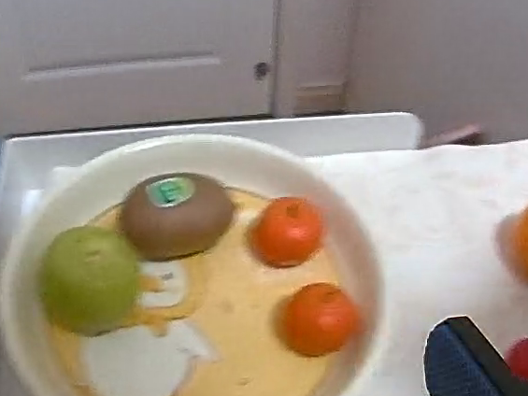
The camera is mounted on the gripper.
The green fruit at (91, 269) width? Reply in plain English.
Side to side, the width of the green fruit at (91, 269) is about 4.7 cm.
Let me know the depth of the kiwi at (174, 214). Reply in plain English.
Looking through the camera, the kiwi at (174, 214) is about 30.1 cm away.
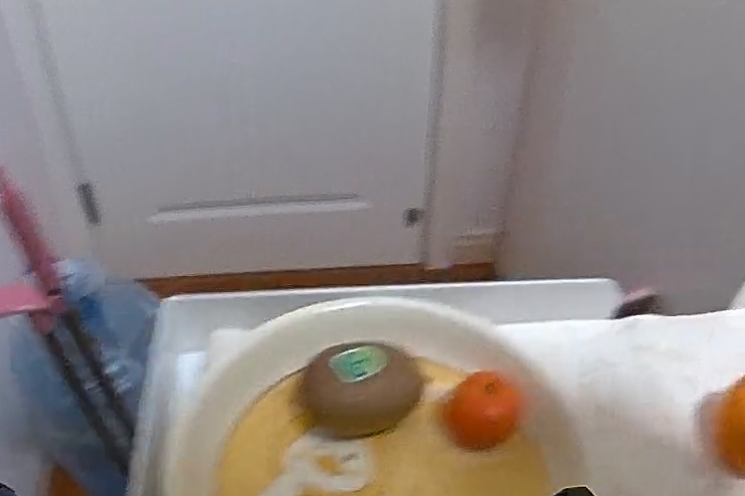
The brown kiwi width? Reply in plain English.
Side to side, the width of the brown kiwi is about 5.9 cm.
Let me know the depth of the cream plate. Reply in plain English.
Looking through the camera, the cream plate is about 32.6 cm away.
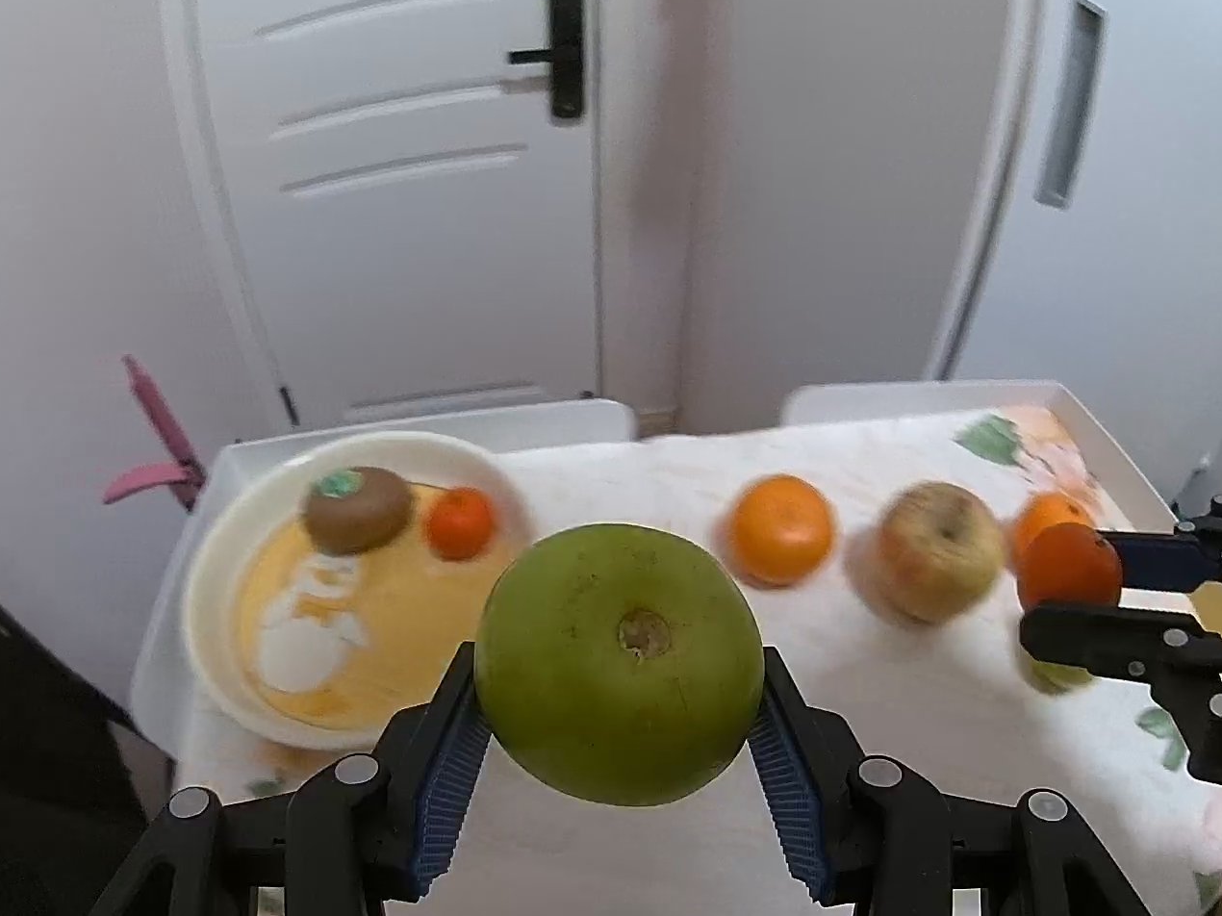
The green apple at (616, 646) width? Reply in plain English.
Side to side, the width of the green apple at (616, 646) is about 4.8 cm.
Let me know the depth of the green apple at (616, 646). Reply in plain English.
Looking through the camera, the green apple at (616, 646) is about 8.6 cm away.
